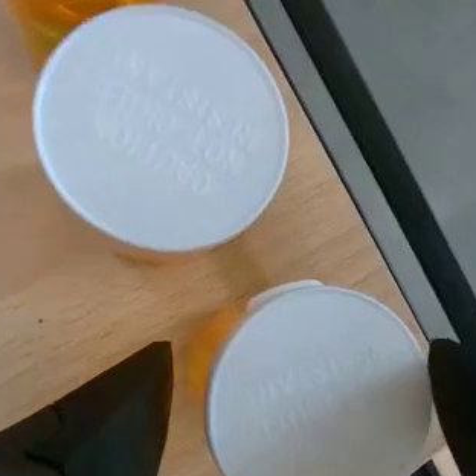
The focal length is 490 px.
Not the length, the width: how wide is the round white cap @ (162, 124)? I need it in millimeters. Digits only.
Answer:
45
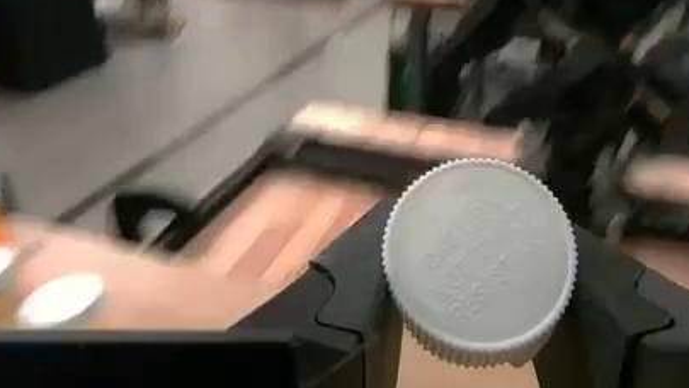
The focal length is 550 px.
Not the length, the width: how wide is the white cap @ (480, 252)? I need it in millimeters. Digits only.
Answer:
26
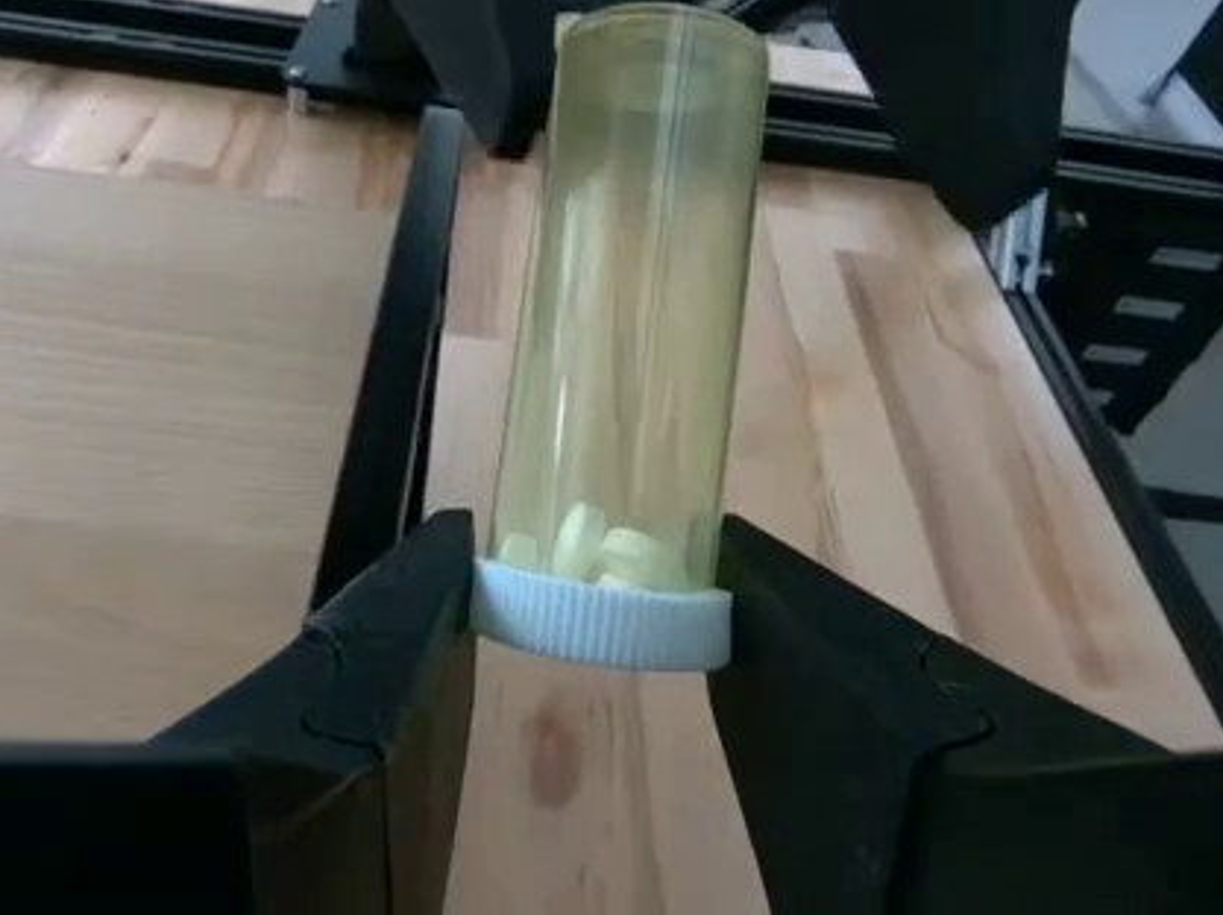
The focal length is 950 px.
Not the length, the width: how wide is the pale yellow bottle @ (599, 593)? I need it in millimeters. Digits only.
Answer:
22
